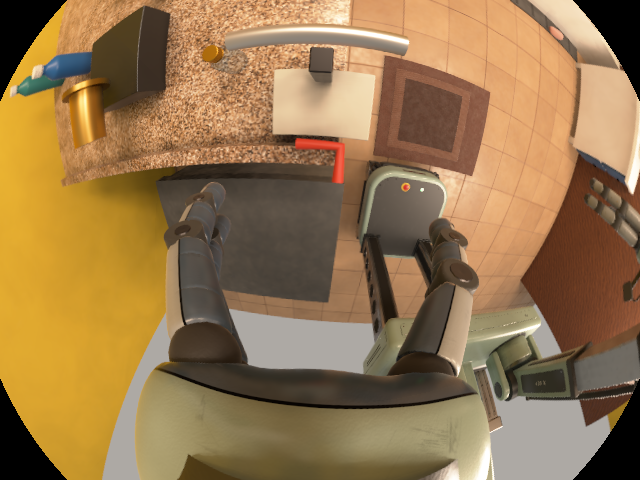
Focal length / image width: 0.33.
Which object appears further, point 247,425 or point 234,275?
point 234,275

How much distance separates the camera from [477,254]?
1.559 metres

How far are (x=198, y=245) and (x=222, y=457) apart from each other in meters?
0.065

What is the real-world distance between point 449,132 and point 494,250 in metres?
1.263

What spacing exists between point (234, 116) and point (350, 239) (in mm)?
1320

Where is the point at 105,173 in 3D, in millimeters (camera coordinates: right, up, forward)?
(-558, 173, 321)

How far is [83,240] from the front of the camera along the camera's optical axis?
1.807 ft

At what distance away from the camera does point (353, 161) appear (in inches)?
47.81

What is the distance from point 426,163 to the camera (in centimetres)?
115.6

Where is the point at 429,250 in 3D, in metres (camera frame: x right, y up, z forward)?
(0.644, -0.062, 1.121)

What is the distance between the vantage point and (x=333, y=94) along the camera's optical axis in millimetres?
238

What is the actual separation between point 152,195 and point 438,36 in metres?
2.075

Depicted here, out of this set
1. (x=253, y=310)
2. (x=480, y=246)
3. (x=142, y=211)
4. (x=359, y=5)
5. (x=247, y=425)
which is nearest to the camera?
(x=247, y=425)

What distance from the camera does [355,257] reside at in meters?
1.644

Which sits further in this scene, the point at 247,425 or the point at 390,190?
the point at 390,190

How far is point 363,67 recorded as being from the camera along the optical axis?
875mm

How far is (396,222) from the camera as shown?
3.763 ft

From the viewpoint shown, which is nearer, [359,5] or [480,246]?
[359,5]

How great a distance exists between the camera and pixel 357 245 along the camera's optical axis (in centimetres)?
157.6

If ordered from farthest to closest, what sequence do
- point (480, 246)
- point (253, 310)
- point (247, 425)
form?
point (253, 310) > point (480, 246) > point (247, 425)

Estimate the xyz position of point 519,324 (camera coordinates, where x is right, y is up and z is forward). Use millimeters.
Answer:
(590, -250, 384)

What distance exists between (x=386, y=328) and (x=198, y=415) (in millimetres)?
482

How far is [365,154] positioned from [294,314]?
1.722m
